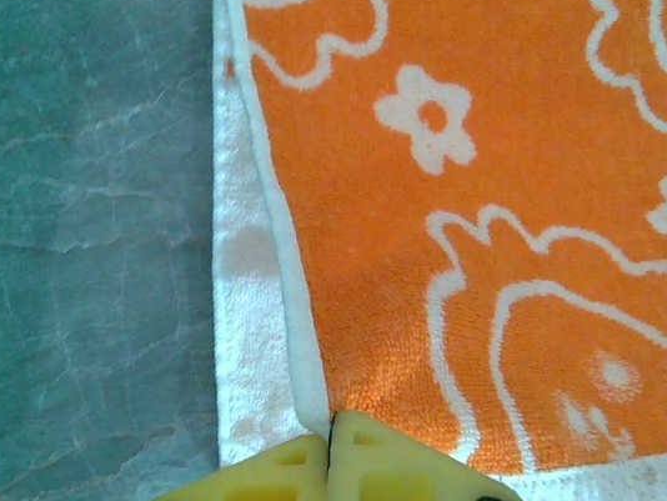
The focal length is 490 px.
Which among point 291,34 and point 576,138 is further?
point 576,138

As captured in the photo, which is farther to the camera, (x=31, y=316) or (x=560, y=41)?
(x=560, y=41)

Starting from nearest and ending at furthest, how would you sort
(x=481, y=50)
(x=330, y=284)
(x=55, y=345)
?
1. (x=330, y=284)
2. (x=55, y=345)
3. (x=481, y=50)

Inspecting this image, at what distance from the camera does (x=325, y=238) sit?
175 millimetres

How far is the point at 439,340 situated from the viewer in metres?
0.164

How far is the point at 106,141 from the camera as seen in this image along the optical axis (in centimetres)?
19.0

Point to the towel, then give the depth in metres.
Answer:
(490, 213), 0.207 metres

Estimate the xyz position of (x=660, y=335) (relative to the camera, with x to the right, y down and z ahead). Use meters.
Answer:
(0.133, 0.035, 0.200)

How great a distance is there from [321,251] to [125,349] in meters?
0.091

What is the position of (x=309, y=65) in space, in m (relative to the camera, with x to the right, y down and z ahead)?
(-0.010, -0.072, 0.193)

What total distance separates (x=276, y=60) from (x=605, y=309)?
6.55 inches

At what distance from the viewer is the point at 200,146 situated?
0.199 metres

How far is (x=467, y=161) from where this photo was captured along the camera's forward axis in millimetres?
210

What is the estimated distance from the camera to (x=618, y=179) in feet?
0.751

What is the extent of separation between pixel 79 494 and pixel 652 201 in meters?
0.279

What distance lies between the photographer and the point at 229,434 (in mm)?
199

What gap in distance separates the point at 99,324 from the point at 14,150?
0.239 feet

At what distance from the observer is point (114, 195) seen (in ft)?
0.627
